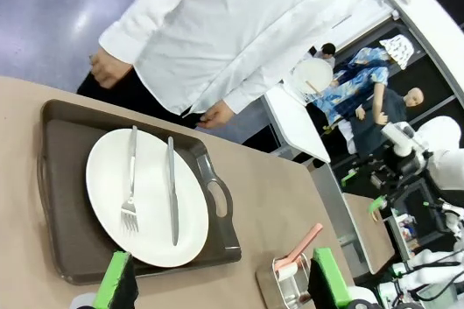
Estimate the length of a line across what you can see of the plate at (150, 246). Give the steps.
Actual span ≈ 25.4 cm
Opposite edges: (102, 136), (191, 260)
Apparent span = √((191 − 102)² + (260 − 136)²) = 153 px
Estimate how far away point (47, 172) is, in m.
0.408
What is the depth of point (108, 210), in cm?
45.2
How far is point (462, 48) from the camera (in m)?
3.136
